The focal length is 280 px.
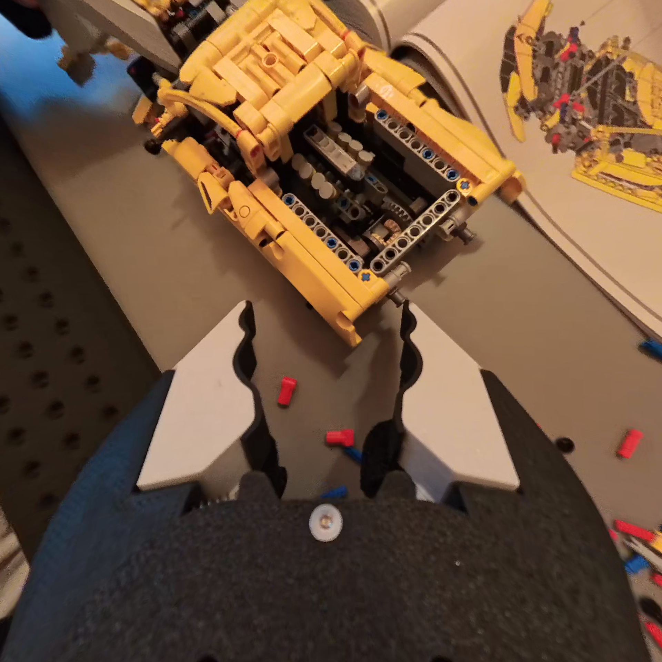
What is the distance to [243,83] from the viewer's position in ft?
0.404

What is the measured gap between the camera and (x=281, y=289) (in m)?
0.181

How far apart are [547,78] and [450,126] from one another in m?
0.089

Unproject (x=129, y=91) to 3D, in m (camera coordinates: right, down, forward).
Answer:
(-0.155, -0.184, 0.213)

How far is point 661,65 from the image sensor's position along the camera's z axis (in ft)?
0.548

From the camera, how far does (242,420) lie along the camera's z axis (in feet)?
0.240

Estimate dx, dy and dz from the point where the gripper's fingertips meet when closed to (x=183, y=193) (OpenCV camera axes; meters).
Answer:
(-0.104, -0.083, 0.045)

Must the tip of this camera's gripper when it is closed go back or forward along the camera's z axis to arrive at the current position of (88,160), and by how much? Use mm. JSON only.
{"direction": "forward", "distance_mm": 57}

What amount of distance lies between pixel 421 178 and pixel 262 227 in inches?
3.39

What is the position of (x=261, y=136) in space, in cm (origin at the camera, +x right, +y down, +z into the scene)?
(-3.0, -8.5, 12.2)

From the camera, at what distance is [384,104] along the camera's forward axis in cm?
13.7

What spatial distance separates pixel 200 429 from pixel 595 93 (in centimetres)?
27.1

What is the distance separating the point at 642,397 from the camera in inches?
5.94

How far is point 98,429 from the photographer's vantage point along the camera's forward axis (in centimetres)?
15.8

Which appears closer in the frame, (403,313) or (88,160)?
(403,313)

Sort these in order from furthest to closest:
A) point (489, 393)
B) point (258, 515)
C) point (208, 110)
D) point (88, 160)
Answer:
1. point (88, 160)
2. point (208, 110)
3. point (489, 393)
4. point (258, 515)

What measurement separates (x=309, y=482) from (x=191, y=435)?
116 millimetres

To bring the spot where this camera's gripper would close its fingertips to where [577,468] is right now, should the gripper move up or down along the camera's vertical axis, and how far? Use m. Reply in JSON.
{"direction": "down", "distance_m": 0.089}

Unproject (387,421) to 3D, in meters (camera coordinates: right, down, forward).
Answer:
(0.033, 0.053, 0.163)

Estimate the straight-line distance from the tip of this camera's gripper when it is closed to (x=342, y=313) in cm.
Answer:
2.1

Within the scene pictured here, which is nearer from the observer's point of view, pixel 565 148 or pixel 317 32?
pixel 317 32

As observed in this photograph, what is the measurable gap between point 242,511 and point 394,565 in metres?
0.028

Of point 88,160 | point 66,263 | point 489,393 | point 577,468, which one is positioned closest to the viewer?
point 489,393

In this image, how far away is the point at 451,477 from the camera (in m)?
0.061

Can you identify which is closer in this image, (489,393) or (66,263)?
(489,393)

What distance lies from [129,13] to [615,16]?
0.905 ft

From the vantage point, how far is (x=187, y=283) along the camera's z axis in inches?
7.41
